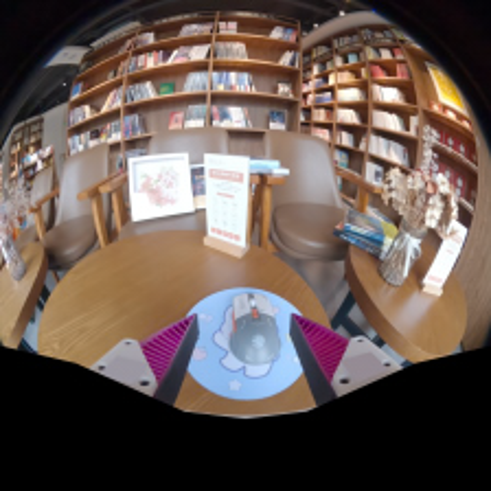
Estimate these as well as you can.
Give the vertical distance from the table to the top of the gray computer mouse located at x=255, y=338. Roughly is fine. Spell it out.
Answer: five centimetres
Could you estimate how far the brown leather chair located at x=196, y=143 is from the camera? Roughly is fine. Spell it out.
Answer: eighty-seven centimetres
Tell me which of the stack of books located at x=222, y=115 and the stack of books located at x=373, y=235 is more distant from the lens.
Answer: the stack of books located at x=222, y=115
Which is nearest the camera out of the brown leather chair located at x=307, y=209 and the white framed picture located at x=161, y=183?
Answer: the white framed picture
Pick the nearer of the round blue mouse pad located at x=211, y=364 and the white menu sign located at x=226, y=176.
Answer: the round blue mouse pad
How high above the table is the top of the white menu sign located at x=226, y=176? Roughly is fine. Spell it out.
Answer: twenty-one centimetres
